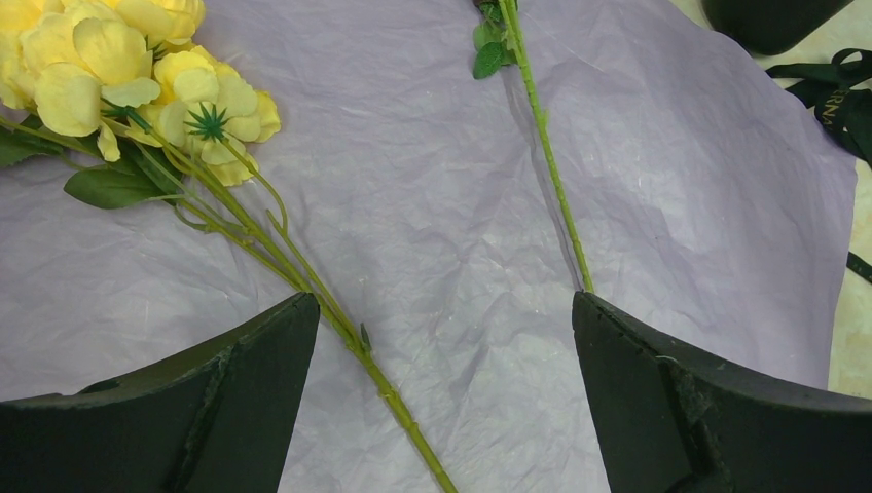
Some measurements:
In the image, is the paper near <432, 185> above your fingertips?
Yes.
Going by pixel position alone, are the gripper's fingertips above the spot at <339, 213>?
No.
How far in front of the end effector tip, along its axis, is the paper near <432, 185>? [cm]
Roughly 12.5 cm.
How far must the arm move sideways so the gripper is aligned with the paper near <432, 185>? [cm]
0.7 cm to the left or so.
